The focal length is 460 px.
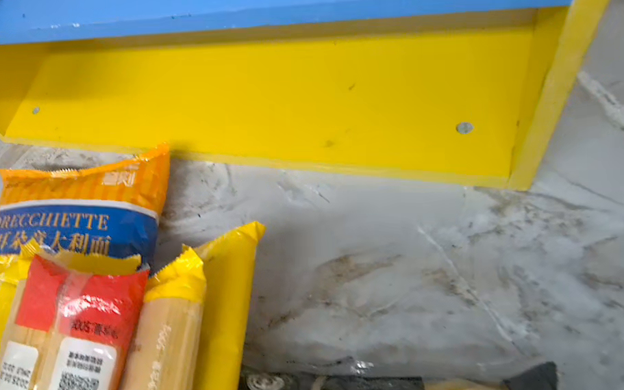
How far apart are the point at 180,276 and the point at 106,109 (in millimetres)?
284

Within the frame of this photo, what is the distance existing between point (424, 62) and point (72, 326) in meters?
0.32

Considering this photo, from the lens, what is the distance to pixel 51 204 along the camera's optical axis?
340mm

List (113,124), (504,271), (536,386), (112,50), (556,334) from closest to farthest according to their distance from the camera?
(536,386) → (556,334) → (504,271) → (113,124) → (112,50)

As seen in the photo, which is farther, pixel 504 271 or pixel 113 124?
pixel 113 124

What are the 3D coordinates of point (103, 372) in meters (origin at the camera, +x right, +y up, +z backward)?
(-0.108, -0.088, -0.217)

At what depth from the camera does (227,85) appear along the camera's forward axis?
43.8cm

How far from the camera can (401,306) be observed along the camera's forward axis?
322mm

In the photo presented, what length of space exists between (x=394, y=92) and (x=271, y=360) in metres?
0.21

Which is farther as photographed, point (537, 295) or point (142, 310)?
point (537, 295)

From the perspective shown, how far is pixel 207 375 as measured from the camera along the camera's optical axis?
23.7cm

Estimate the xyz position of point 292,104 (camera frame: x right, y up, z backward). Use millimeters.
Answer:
(-21, 69, -412)

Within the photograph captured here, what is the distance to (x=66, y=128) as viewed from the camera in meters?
0.45

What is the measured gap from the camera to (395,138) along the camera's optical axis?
37.8cm

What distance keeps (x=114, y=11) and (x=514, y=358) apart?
1.041 ft

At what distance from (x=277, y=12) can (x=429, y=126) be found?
15.1 centimetres

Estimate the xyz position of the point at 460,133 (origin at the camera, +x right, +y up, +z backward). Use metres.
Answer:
(0.094, 0.036, -0.371)

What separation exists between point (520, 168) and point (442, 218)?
0.05 metres

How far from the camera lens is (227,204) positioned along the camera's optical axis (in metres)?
0.38

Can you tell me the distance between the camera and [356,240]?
1.154ft

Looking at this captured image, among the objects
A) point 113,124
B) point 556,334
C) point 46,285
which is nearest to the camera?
point 46,285

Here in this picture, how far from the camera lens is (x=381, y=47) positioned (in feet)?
1.40

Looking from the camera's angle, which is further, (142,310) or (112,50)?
(112,50)
